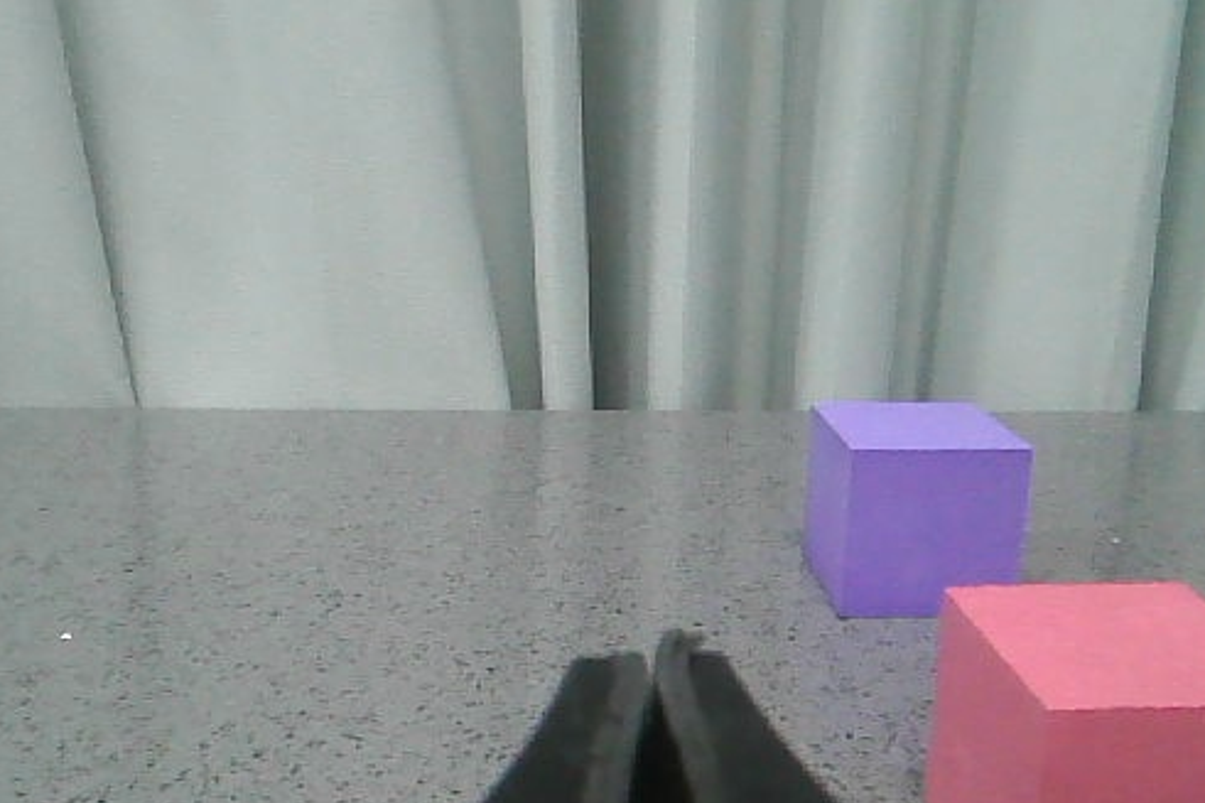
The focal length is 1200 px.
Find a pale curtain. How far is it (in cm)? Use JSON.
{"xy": [597, 153], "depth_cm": 64.7}
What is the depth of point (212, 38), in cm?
59.7
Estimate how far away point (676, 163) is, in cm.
62.9
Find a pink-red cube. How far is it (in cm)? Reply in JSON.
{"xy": [1135, 767], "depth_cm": 23.6}
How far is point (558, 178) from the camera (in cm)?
62.2
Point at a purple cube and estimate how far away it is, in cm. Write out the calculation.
Pixel: (914, 507)
Edge pixels: (806, 507), (1029, 513)
Size in pixels = sqrt((1029 - 806)^2 + (513 - 507)^2) = 223 px
Actual size: about 8.1 cm
Distance from the camera = focal length * actual size / size in pixels = 1200 * 8.1 / 223 = 43.6 cm
